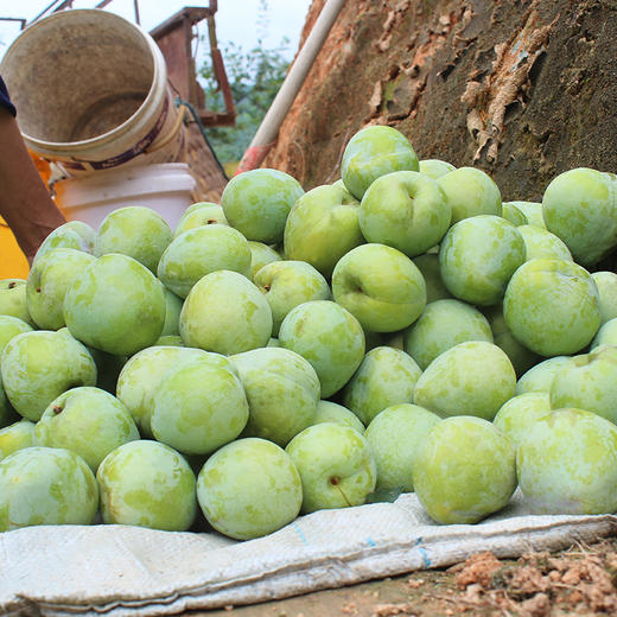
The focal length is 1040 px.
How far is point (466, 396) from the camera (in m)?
0.54
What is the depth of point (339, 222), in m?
0.61
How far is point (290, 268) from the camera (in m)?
0.60
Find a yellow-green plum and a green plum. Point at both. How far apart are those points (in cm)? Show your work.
Yellow-green plum: pixel (86, 424), depth ≈ 52.5 cm
Green plum: pixel (464, 470), depth ≈ 49.7 cm
Offset in the image plane ≈ 18.8 cm
Depth offset = 52.5 − 49.7 = 2.8 cm
Total distance = √(offset in the image plane² + depth offset²) = √(18.8² + 2.8²) = 19.0 cm
